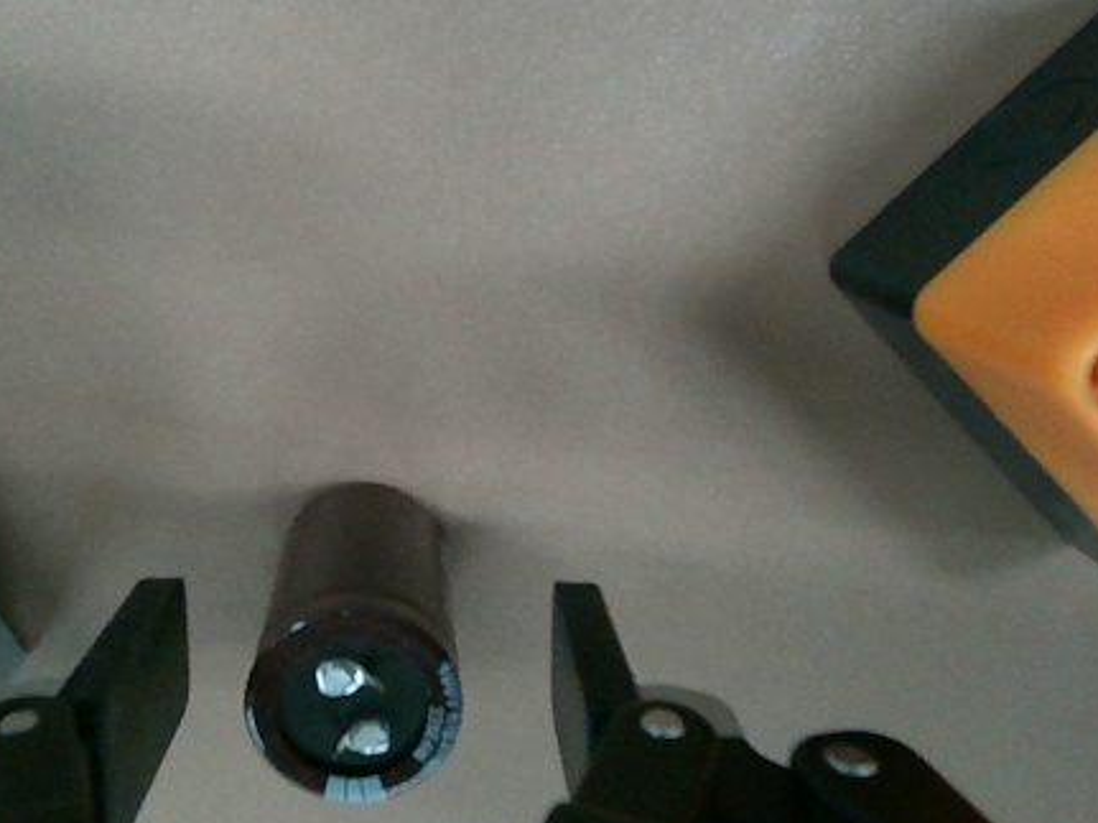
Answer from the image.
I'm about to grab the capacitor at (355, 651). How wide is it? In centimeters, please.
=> 2.7 cm
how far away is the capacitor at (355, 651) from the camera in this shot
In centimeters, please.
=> 13.4 cm
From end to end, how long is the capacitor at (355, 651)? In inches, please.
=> 2.0 in
